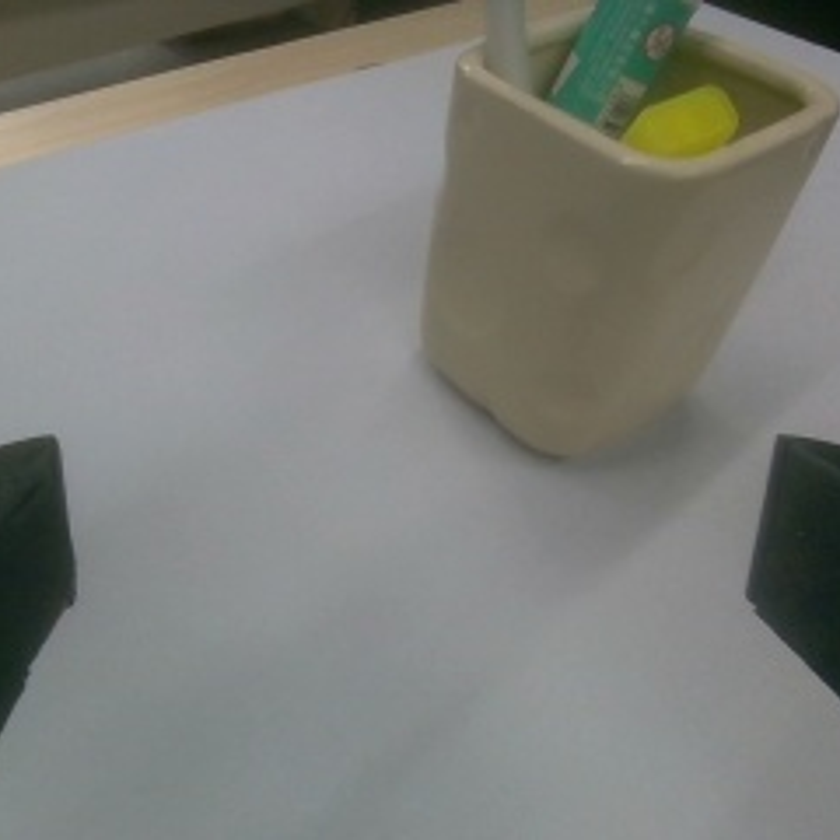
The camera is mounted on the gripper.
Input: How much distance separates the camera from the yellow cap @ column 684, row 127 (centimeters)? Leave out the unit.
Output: 17.1
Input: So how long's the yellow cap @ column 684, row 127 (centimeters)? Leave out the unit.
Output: 2.5
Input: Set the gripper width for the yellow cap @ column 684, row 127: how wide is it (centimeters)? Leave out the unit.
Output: 1.4
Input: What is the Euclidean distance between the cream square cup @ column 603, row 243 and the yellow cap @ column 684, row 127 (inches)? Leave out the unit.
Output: 1.2
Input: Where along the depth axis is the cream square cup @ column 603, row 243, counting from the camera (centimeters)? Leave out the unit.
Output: 18.4
